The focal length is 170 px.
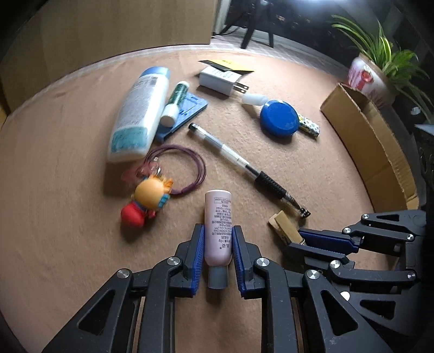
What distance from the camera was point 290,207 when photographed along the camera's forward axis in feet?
0.492

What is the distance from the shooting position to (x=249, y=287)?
6.4 cm

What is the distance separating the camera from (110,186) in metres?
0.129

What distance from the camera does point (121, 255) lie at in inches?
4.18

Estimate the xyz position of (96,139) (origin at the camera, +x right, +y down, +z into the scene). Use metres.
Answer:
(-0.132, -0.042, 0.146)

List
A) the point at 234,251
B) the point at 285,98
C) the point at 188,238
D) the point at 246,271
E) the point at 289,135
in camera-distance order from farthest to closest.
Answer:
the point at 285,98 > the point at 289,135 > the point at 188,238 > the point at 234,251 > the point at 246,271

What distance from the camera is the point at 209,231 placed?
0.109m

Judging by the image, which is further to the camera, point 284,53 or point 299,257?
point 284,53

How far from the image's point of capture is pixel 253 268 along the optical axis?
74 millimetres

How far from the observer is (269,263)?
74 millimetres

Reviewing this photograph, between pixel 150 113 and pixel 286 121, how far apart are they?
14.6cm

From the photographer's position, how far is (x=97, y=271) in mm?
95

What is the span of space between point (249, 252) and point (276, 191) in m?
0.073

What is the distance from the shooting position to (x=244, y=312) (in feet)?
0.333

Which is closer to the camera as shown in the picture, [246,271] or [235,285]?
[246,271]

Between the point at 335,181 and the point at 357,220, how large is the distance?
2.57 inches

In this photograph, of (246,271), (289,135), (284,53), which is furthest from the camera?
(284,53)

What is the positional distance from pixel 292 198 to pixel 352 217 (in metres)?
0.111

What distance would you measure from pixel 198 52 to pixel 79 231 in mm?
328

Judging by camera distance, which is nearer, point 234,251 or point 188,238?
point 234,251

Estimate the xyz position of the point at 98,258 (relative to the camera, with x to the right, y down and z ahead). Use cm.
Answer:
(-9.9, 6.6, 10.0)

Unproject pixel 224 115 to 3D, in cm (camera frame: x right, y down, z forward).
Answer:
(0.8, -7.1, 18.6)

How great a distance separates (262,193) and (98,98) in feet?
0.809
